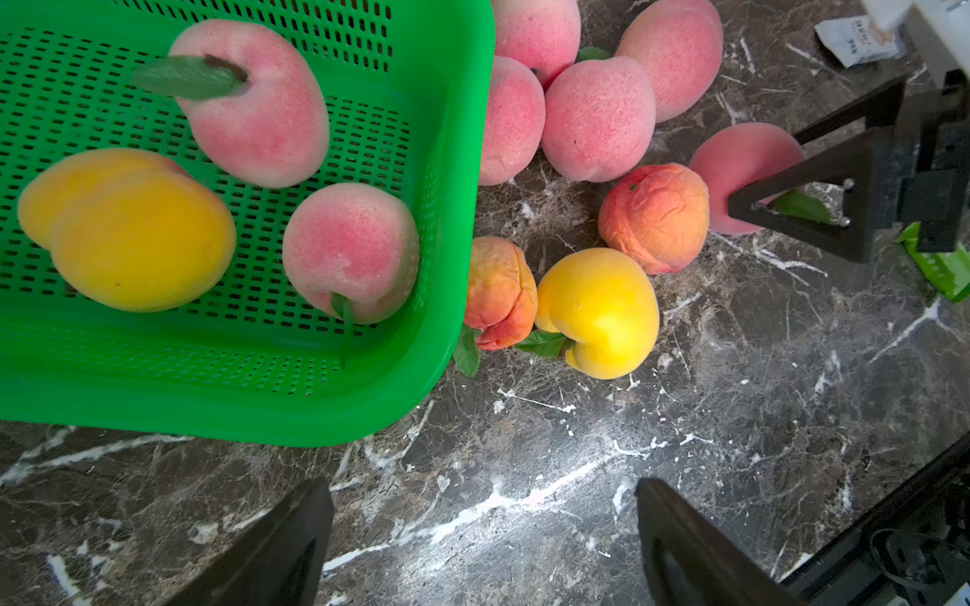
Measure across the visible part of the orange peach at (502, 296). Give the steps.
Actual span ≈ 6.7 cm
Edges: (497, 349), (508, 241)
Span in the image = √((508 - 497)² + (349 - 241)²) = 109 px
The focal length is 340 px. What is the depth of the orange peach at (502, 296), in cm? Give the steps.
Depth = focal length × actual span / span in the image = 340 × 6.7 / 109 = 20.9 cm
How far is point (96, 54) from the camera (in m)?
0.236
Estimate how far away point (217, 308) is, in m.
0.227
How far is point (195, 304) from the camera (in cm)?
22.6
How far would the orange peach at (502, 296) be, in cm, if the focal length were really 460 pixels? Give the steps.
Depth = focal length × actual span / span in the image = 460 × 6.7 / 109 = 28.3 cm
